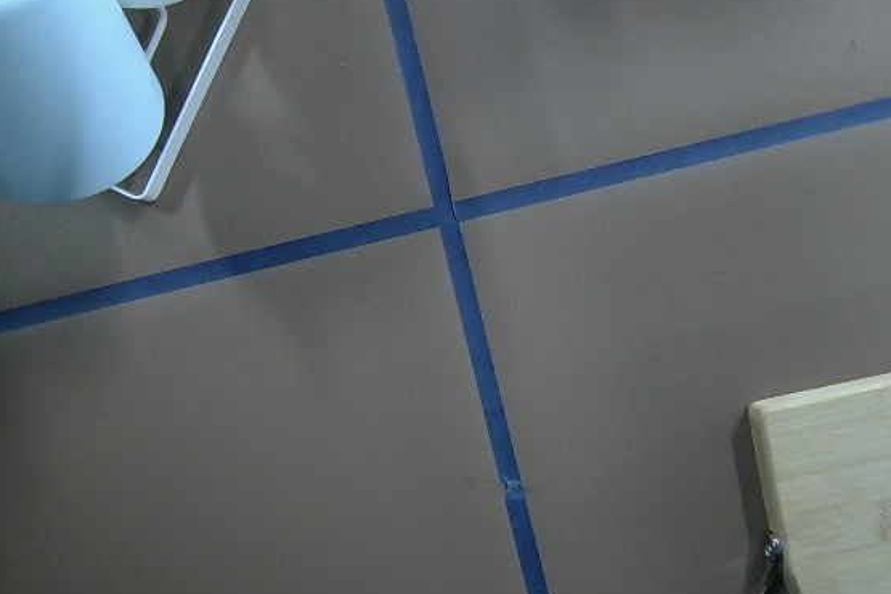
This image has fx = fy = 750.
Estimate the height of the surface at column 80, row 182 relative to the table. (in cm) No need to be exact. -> Its height is 10 centimeters.
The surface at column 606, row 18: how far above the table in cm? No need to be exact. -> It's 0 centimeters up.
